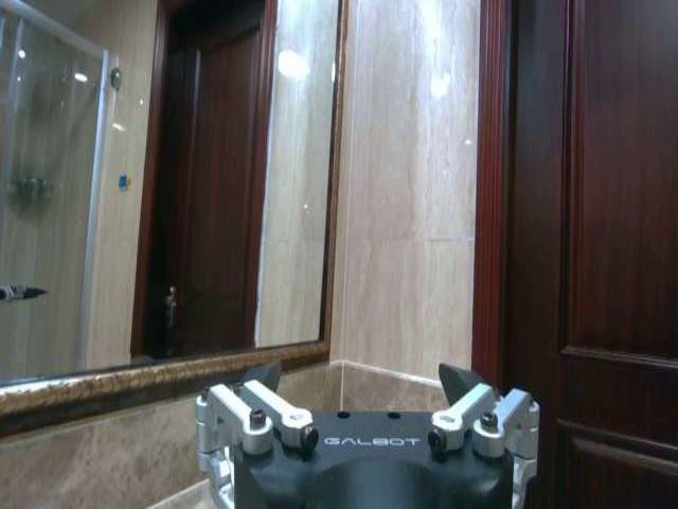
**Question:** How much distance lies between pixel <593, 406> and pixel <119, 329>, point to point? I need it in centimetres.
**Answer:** Approx. 181.2 centimetres

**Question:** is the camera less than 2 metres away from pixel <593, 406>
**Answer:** Yes

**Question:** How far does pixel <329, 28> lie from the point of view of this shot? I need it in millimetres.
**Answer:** Approx. 1148 millimetres

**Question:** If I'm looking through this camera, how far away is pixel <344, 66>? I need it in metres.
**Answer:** Approx. 1.007 metres

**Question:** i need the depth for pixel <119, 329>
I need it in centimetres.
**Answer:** Approx. 158.5 centimetres

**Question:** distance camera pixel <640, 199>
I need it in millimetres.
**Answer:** Approx. 792 millimetres

